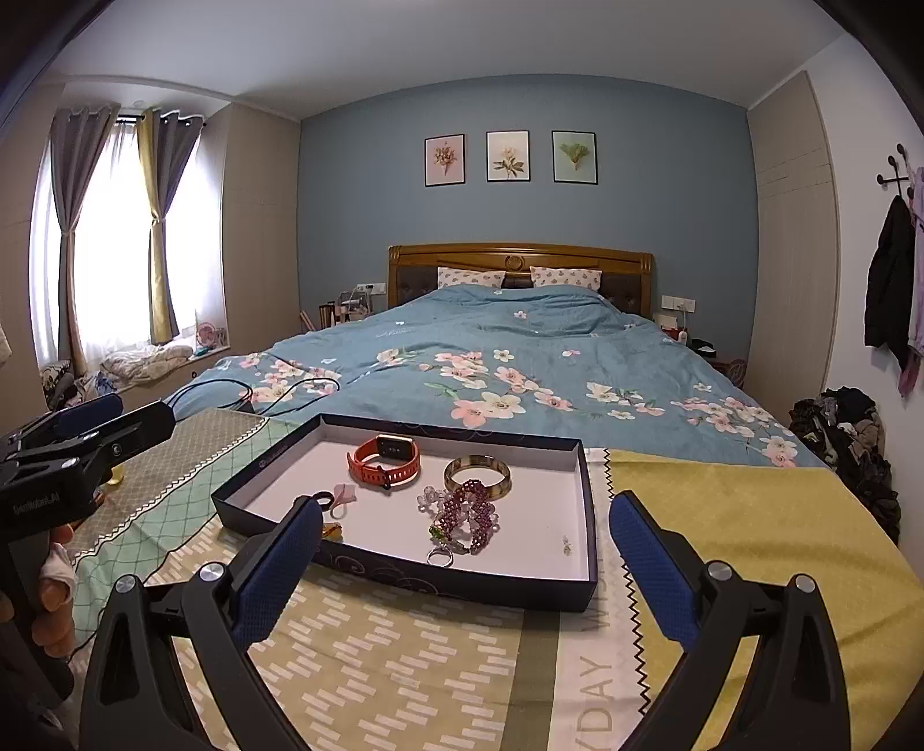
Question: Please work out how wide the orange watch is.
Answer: around 2.8 inches

